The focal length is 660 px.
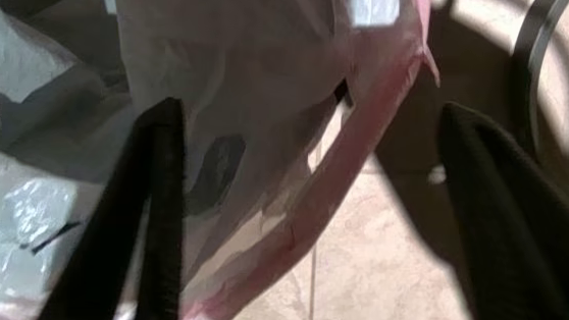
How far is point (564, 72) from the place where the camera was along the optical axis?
45.3 cm

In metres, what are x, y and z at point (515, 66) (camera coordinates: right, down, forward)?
(0.156, -0.064, 0.450)

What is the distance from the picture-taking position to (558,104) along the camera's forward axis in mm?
462

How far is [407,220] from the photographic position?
50.2 centimetres

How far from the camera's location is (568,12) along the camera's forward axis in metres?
0.435

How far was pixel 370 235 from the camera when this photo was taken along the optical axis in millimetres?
508

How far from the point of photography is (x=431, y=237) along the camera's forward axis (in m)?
0.508

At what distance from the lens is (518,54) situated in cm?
44.6

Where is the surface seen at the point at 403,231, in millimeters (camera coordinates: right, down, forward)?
(89, 55, 506)

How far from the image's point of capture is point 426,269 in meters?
0.519

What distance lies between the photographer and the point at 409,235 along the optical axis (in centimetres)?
50.8
